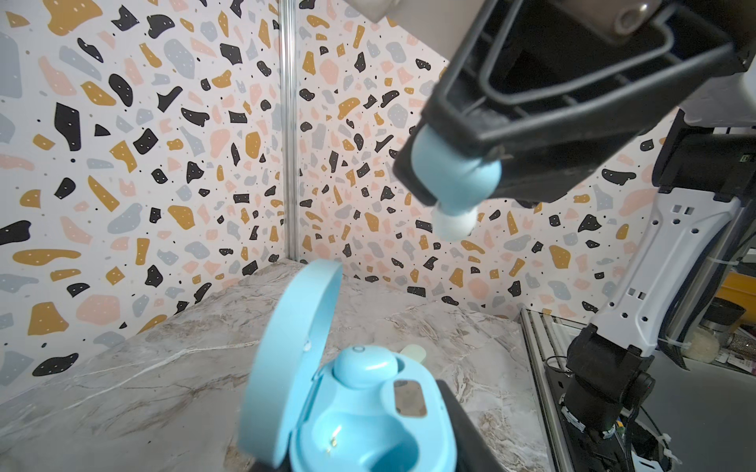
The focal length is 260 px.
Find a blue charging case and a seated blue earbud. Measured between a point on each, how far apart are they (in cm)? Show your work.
Blue charging case: at (355, 415), depth ≈ 7.0 cm
Seated blue earbud: at (366, 366), depth ≈ 8.3 cm
Gap across the image ≈ 0.7 cm
Depth gap = 8.3 - 7.0 = 1.3 cm
Total distance = √(gap across the image² + depth gap²) = √(0.7² + 1.3²) = 1.5 cm
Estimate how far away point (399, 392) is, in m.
0.076
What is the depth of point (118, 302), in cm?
48.4
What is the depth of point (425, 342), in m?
0.558
